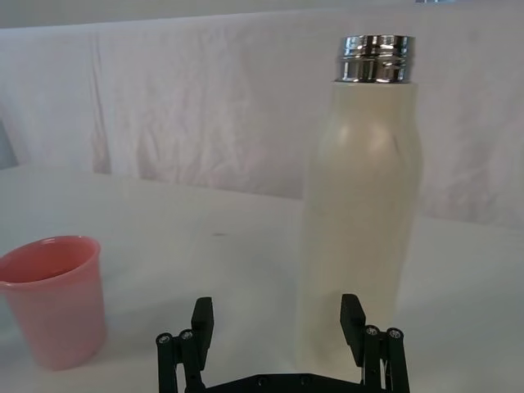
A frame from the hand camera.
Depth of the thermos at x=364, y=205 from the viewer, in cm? The thermos at x=364, y=205 sits 17.0 cm from the camera.
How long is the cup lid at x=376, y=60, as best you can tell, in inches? The maximum extent of the cup lid at x=376, y=60 is roughly 1.5 in.
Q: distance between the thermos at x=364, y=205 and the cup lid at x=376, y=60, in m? Measured point to point, the thermos at x=364, y=205 and the cup lid at x=376, y=60 are 0.075 m apart.
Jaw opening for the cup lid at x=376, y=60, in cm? Width-wise, the cup lid at x=376, y=60 comes in at 2.3 cm.
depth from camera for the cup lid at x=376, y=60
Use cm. From where the picture was taken, the cup lid at x=376, y=60 is about 16.3 cm away.
